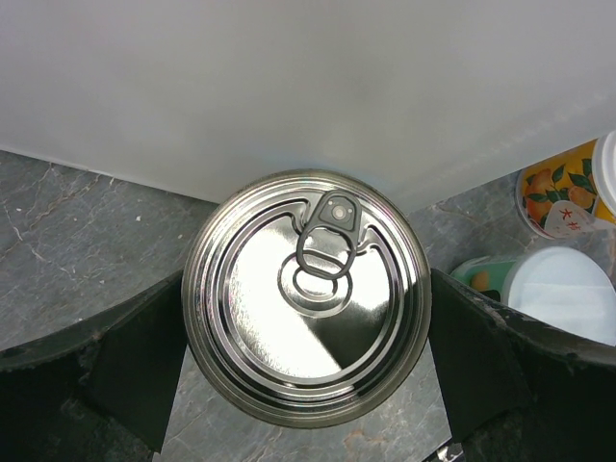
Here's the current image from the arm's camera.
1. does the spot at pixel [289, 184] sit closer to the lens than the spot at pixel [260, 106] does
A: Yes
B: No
B
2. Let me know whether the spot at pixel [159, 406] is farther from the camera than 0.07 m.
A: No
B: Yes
B
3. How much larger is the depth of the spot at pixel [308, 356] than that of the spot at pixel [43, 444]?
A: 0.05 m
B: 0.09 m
A
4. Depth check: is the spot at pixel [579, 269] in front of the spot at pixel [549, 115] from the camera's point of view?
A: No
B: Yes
A
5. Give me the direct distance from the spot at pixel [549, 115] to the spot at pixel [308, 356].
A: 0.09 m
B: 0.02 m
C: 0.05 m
A
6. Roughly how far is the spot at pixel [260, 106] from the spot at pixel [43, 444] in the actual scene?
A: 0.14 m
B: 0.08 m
B
